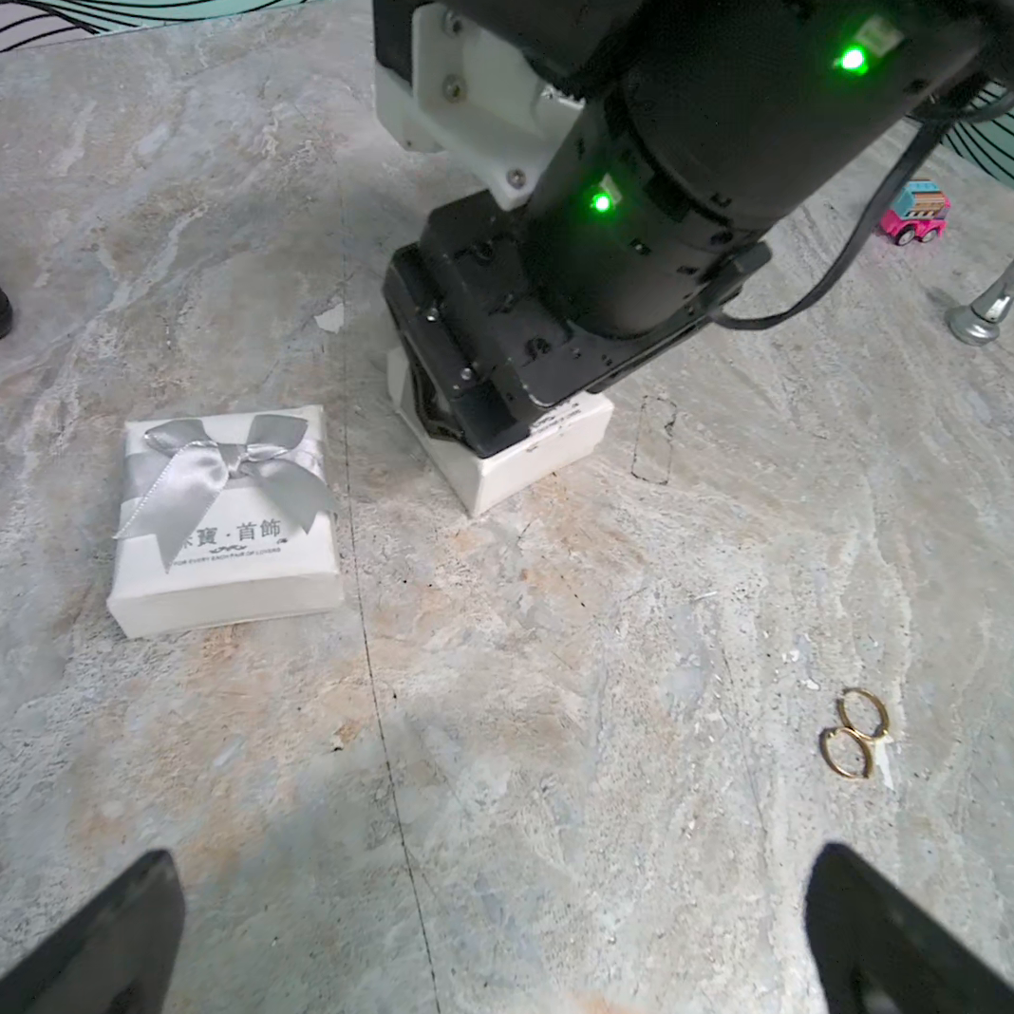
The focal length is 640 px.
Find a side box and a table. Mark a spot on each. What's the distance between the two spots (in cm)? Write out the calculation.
Side box: pixel (227, 523), depth ~ 22.4 cm
Table: pixel (583, 610), depth ~ 27.2 cm
Difference across the image ~ 13.6 cm
Depth difference = 27.2 - 22.4 = 4.8 cm
Distance = sqrt(difference across the image**2 + depth difference**2) = sqrt(13.6**2 + 4.8**2) = 14.4 cm
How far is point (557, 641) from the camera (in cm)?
26.3
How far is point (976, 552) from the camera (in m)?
0.321
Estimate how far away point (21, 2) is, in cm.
45.0
